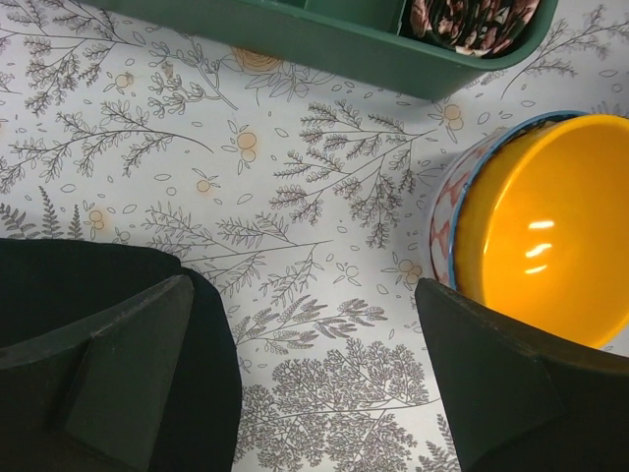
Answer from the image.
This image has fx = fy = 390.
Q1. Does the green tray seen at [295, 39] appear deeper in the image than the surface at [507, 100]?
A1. no

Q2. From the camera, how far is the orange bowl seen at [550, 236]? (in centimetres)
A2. 20.2

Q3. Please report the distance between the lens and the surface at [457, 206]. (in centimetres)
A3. 16.3

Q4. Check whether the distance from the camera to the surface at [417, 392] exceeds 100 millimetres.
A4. yes

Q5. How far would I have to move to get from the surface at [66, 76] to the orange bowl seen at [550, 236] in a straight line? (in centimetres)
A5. 31.9

